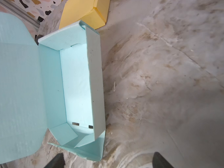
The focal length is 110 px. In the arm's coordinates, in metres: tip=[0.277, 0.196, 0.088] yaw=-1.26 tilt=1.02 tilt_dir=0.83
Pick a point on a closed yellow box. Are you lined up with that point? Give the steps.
Closed yellow box: at (85, 12)
Spot straight below the gripper: (141, 151)
Error right in the image ≈ -0.074 m
Error up in the image ≈ 0.263 m
Image right, in the arm's axes = (cos(yaw), sin(yaw)) = (cos(-1.26), sin(-1.26)) = (0.306, -0.952)
Image up, in the arm's axes = (-sin(yaw), cos(yaw)) = (0.952, 0.306)
Move = error right * image right + error up * image up = -0.074 * (0.306, -0.952) + 0.263 * (0.952, 0.306) = (0.228, 0.151) m
Goal = tip + move = (0.277, 0.196) + (0.228, 0.151) = (0.505, 0.347) m
Distance to move = sqrt(0.228^2 + 0.151^2) = 0.273 m
Lined up (within 0.02 m)? 0.273 >= 0.02, so no
